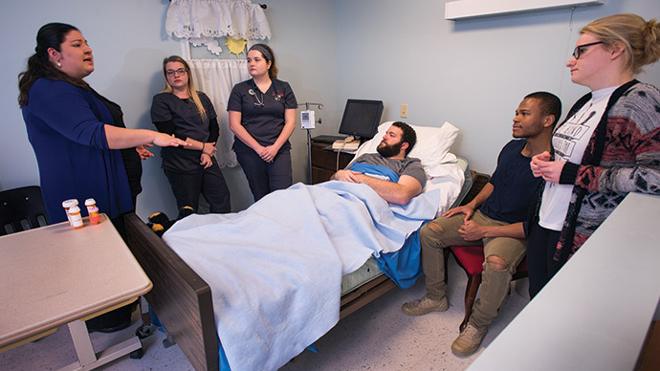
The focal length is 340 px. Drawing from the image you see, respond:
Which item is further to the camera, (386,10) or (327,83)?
(327,83)

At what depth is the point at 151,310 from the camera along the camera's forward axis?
1.50 meters

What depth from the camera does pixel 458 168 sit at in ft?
7.34

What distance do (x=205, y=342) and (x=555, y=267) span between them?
1.22m

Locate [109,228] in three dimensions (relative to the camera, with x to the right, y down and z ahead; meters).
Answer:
(-0.85, 0.16, 1.27)

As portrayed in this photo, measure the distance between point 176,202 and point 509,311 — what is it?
245cm

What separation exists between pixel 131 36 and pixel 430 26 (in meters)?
2.17

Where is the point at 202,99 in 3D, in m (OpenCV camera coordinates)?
(-0.92, -0.62, 2.41)

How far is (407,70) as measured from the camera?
2.83m

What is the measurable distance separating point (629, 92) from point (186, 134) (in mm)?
2296

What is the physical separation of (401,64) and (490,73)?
0.76 meters

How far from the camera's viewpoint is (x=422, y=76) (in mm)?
2752

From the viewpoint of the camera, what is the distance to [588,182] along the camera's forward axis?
41.2 inches

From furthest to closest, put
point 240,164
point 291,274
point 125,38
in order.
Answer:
point 240,164 > point 125,38 > point 291,274

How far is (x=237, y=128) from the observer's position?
2463 millimetres

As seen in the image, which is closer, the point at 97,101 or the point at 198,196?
the point at 97,101

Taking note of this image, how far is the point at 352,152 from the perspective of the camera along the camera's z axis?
9.18ft

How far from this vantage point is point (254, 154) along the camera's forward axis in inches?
100

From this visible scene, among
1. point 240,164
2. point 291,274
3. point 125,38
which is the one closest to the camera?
point 291,274

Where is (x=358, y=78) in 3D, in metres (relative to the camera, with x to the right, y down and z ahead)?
(0.27, -1.04, 3.27)

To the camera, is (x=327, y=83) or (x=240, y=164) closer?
(x=240, y=164)

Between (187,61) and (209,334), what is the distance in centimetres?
218

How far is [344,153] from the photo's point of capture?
2.89 metres
